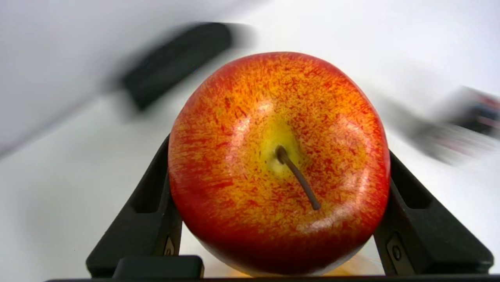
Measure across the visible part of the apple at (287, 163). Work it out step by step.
Real size ≈ 6.6 cm
Opposite edges: (168, 163), (389, 163)
Size in pixels = 389 − 168 = 221 px
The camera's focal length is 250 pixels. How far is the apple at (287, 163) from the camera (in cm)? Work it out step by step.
Distance = focal length × real size ÷ size in pixels = 250 × 6.6 ÷ 221 = 7.5 cm
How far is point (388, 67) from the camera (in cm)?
37.7
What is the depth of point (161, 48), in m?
0.318
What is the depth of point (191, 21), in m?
0.351
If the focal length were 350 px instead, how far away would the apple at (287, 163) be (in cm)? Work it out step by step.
Distance = focal length × real size ÷ size in pixels = 350 × 6.6 ÷ 221 = 10.5 cm
